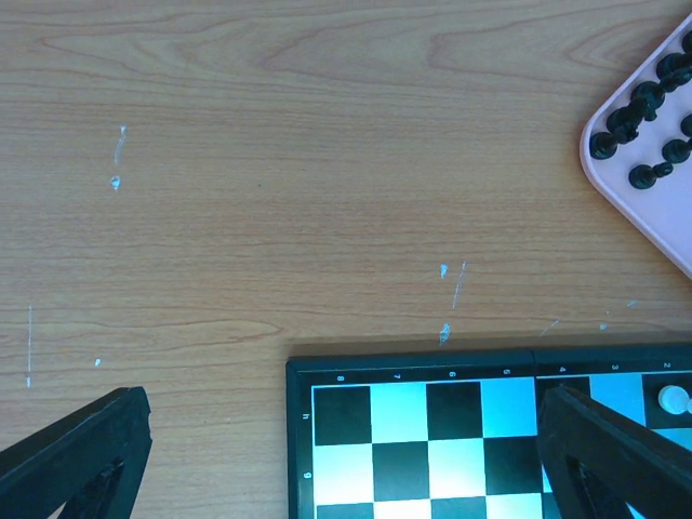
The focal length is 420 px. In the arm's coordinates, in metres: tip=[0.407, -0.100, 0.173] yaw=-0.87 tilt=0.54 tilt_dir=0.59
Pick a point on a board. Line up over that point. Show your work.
Board: pixel (422, 437)
Spot straight below the gripper: (328, 347)
Error right in the picture ≈ 0.051 m
Error up in the picture ≈ -0.048 m
Picture right, in the arm's axes = (cos(yaw), sin(yaw)) = (cos(-0.87), sin(-0.87)) = (0.645, -0.764)
Picture up, in the arm's axes = (-sin(yaw), cos(yaw)) = (0.764, 0.645)
Move = error right × picture right + error up × picture up = 0.051 × (0.645, -0.764) + (-0.048) × (0.764, 0.645) = (-0.004, -0.070) m
New position = tip + move = (0.407, -0.100) + (-0.004, -0.070) = (0.403, -0.170) m
Length of the move = √((-0.004)² + (-0.070)²) = 0.070 m
Lined up already (within 0.02 m)? 0.070 ≥ 0.02, so no
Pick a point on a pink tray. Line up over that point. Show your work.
Pink tray: pixel (660, 210)
Spot straight below the gripper: (328, 347)
Error right in the picture ≈ 0.209 m
Error up in the picture ≈ 0.084 m
Picture right, in the arm's axes = (cos(yaw), sin(yaw)) = (cos(-0.87), sin(-0.87)) = (0.645, -0.764)
Picture up, in the arm's axes = (-sin(yaw), cos(yaw)) = (0.764, 0.645)
Move = error right × picture right + error up × picture up = 0.209 × (0.645, -0.764) + 0.084 × (0.764, 0.645) = (0.199, -0.105) m
New position = tip + move = (0.407, -0.100) + (0.199, -0.105) = (0.606, -0.205) m
Length of the move = √(0.199² + (-0.105)²) = 0.225 m
Lined up already (within 0.02 m)? 0.225 ≥ 0.02, so no
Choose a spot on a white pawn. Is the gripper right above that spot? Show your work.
White pawn: pixel (674, 399)
Spot straight below the gripper: (328, 347)
Error right in the picture ≈ 0.195 m
Error up in the picture ≈ -0.030 m
Picture right, in the arm's axes = (cos(yaw), sin(yaw)) = (cos(-0.87), sin(-0.87)) = (0.645, -0.764)
Picture up, in the arm's axes = (-sin(yaw), cos(yaw)) = (0.764, 0.645)
Move = error right × picture right + error up × picture up = 0.195 × (0.645, -0.764) + (-0.030) × (0.764, 0.645) = (0.103, -0.168) m
New position = tip + move = (0.407, -0.100) + (0.103, -0.168) = (0.510, -0.268) m
Length of the move = √(0.103² + (-0.168)²) = 0.197 m
Lined up (within 0.02 m)? 0.197 ≥ 0.02, so no
